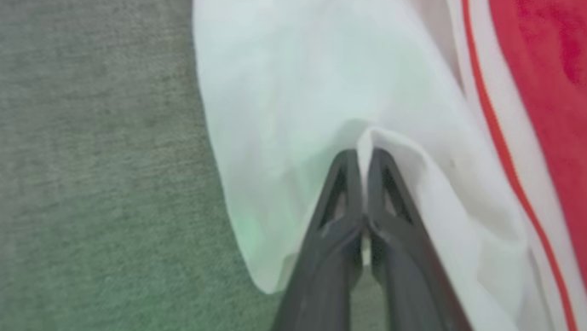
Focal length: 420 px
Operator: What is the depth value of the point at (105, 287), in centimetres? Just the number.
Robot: 11.5
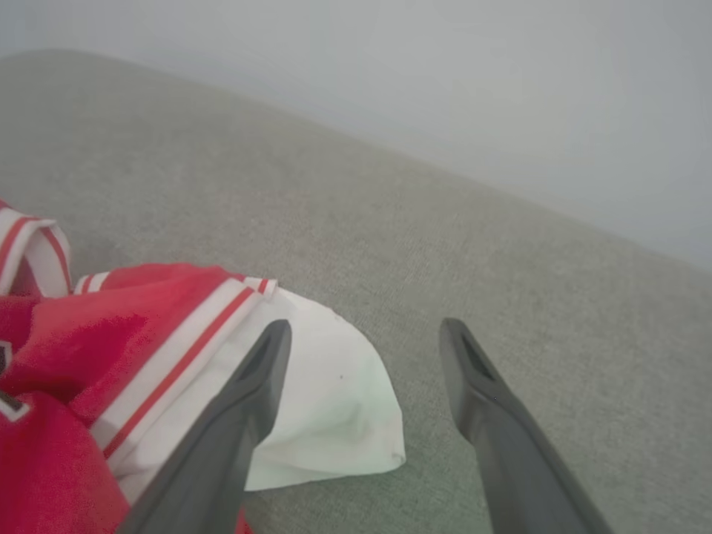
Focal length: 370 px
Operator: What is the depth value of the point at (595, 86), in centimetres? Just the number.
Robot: 32.4
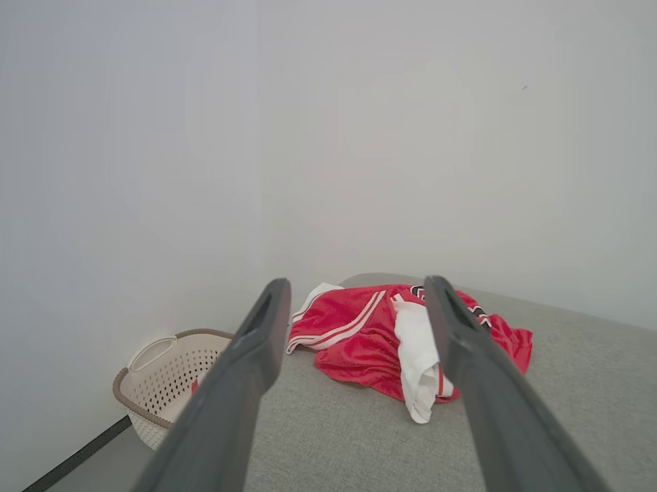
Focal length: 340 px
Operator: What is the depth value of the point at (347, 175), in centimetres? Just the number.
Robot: 75.3
